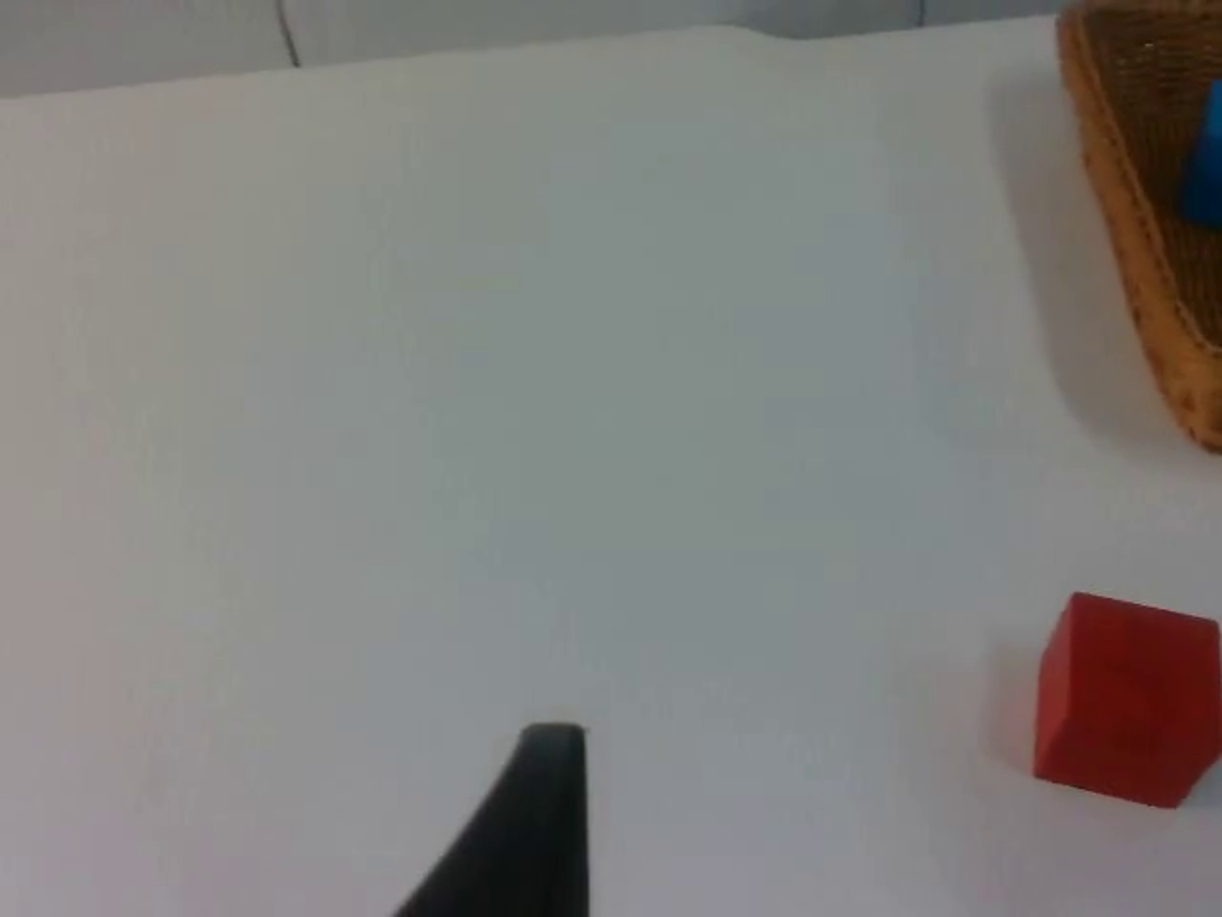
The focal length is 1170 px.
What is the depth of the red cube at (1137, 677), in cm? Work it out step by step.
True size ≈ 6.7 cm
Edge pixels: (1112, 795), (1152, 607)
Size in the image = √((1152 − 1112)² + (795 − 607)²) = 192 px
Distance = focal length × true size ÷ size in the image = 1170 × 6.7 ÷ 192 = 40.8 cm
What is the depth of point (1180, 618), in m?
0.405
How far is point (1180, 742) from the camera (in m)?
0.379
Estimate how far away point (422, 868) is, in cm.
40.6
